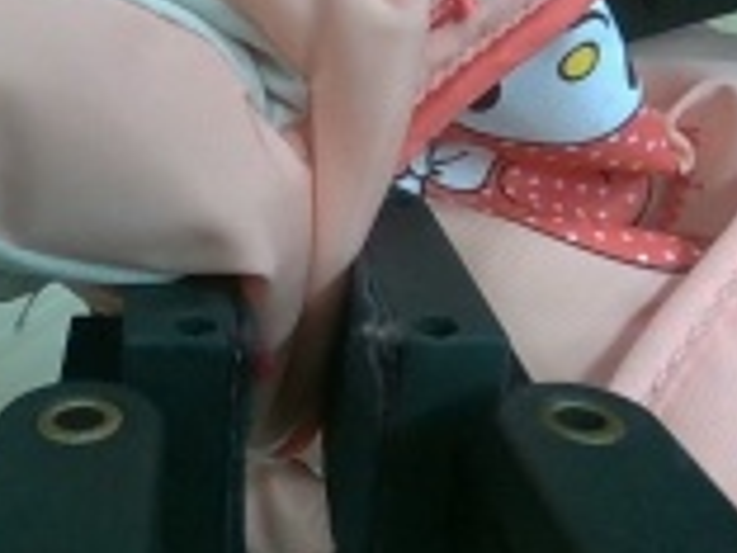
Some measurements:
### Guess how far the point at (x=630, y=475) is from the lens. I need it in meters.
around 0.067 meters

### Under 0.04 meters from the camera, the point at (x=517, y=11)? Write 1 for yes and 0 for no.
0

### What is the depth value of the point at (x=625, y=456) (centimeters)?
around 6.9 centimeters

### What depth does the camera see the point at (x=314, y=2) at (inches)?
around 3.4 inches

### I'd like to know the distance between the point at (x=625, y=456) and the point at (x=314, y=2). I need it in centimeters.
around 4.3 centimeters

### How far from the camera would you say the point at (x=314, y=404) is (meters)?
around 0.097 meters

